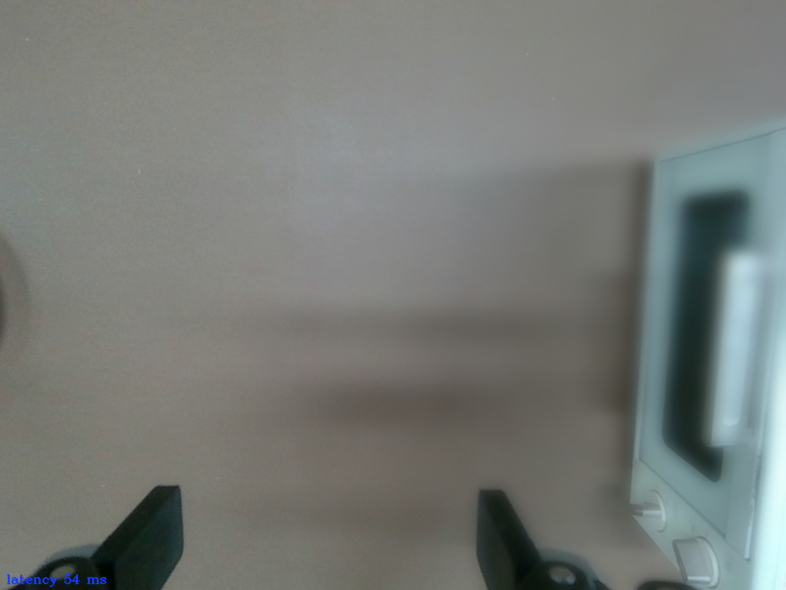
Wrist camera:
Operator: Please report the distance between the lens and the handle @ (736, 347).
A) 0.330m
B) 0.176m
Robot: A)
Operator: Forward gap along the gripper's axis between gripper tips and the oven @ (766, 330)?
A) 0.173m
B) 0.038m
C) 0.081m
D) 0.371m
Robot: A)
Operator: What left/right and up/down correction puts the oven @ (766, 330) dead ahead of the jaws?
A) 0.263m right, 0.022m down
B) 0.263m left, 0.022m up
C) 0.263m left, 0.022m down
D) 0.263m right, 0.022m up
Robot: D)
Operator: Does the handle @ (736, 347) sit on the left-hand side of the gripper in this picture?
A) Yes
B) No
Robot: B)
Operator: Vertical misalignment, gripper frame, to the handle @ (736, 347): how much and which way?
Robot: 0.010m up
